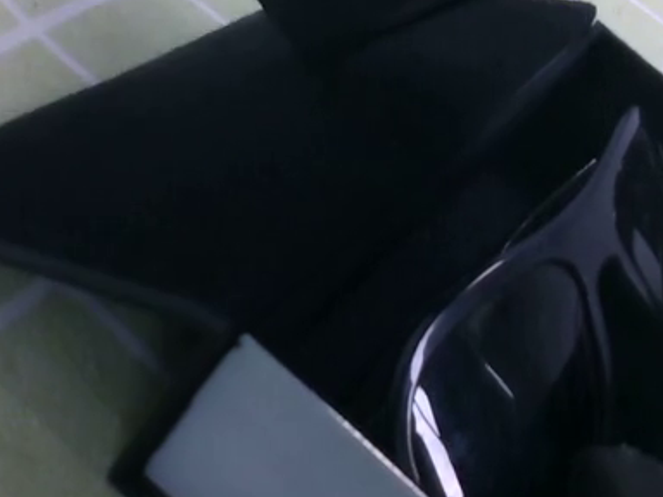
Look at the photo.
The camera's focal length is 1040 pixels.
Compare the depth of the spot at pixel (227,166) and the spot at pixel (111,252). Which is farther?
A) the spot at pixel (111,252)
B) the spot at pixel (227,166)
B)

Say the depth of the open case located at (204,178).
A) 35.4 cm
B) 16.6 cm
B)

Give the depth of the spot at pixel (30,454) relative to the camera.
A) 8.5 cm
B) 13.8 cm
B)

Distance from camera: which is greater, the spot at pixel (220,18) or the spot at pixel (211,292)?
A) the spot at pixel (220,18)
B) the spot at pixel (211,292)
A)

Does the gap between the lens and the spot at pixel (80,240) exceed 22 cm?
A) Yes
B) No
B)

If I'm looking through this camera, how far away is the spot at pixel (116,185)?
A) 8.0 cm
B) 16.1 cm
B)

